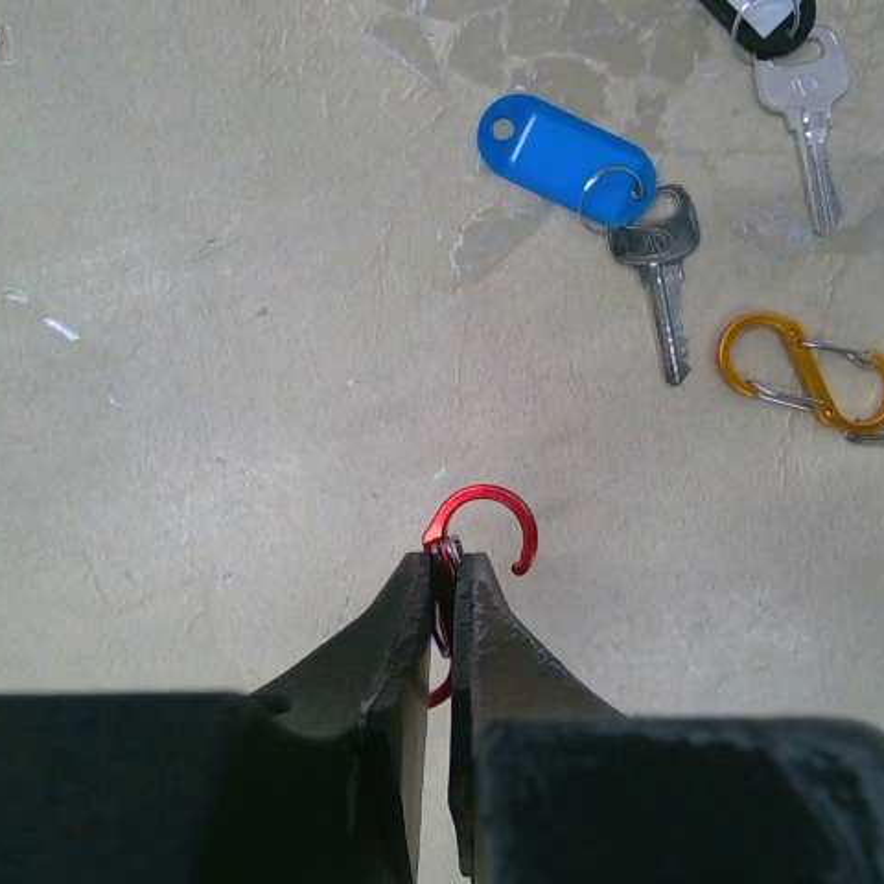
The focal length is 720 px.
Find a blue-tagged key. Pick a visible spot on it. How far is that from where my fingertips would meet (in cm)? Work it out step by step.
Where the fingertips would meet: pixel (448, 569), depth ~ 14.8 cm
Blue-tagged key: pixel (535, 142), depth ~ 18.4 cm
Ahead = object depth - fingertip depth = 18.4 - 14.8 = 3.6 cm
Right of the fingertips ~ 2.0 cm
Down from the fingertips ~ -10.4 cm
Straight-line distance = sqrt(ahead**2 + right**2 + down**2) = sqrt(3.6**2 + 2.0**2 + (-10.4)**2) = 11.2 cm
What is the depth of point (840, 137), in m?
0.189
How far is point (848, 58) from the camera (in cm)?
18.7
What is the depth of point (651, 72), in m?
0.187
